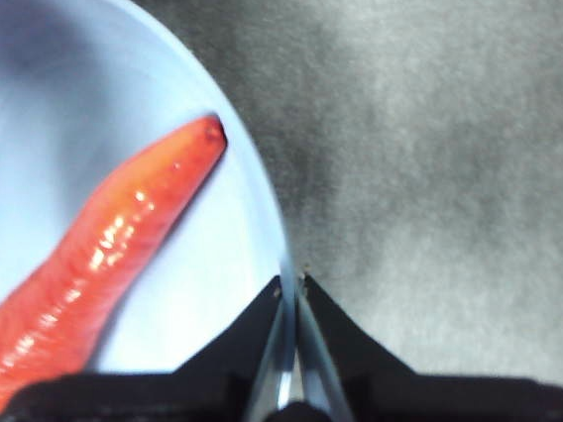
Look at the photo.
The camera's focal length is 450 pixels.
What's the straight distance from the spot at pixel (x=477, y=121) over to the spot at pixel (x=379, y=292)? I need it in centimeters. 6.7 centimeters
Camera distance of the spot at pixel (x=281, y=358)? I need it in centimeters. 11.4 centimeters
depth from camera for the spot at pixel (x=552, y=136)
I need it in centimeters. 13.4 centimeters
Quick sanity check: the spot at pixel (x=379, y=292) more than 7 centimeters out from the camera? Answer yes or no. yes
